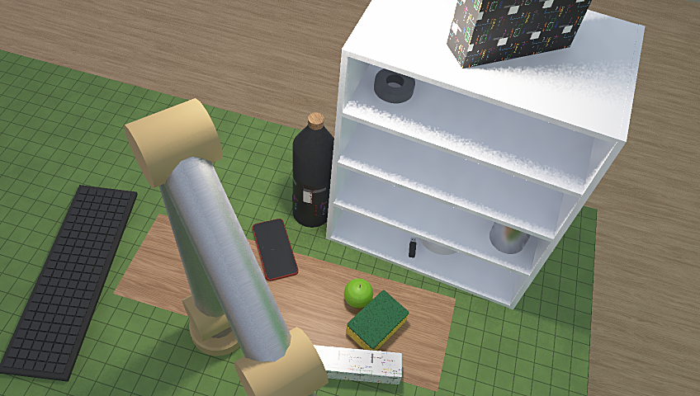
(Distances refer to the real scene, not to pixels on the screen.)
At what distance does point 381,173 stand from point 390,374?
37.8 cm

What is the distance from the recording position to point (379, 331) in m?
1.206

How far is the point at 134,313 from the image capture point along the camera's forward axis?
4.041ft

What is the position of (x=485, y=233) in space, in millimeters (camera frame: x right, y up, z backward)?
(273, -72, -1235)

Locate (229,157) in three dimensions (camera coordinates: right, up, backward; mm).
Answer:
(-291, 96, -1479)

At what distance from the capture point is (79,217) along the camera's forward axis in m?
1.331

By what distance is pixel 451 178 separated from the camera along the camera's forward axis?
3.741 ft

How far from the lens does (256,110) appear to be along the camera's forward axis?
2.446 metres

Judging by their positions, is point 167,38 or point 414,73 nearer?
point 414,73

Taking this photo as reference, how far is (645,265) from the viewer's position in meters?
2.160

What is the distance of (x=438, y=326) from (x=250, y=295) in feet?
1.973

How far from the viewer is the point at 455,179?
3.740ft

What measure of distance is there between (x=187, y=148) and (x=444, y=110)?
18.95 inches

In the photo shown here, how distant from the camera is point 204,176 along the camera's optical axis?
2.495ft

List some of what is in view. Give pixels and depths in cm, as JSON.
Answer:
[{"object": "bottle", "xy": [312, 172], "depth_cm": 121.9}, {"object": "sponge", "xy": [376, 322], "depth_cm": 121.7}, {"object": "keyboard", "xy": [69, 285], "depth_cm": 123.7}, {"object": "box", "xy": [361, 365], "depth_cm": 116.3}]

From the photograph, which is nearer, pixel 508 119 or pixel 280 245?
pixel 508 119

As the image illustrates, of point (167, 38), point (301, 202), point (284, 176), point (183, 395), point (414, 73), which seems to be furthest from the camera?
point (167, 38)

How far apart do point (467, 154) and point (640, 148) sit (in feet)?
5.848
